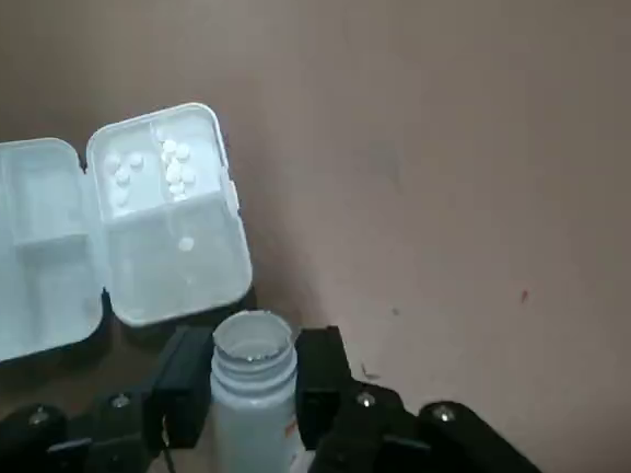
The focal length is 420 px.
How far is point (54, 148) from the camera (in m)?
0.23
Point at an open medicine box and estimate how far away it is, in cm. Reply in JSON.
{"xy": [166, 277], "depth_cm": 21.6}
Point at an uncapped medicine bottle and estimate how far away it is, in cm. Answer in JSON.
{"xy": [253, 356], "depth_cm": 12.0}
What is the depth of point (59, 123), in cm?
24.6
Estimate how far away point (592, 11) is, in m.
0.28
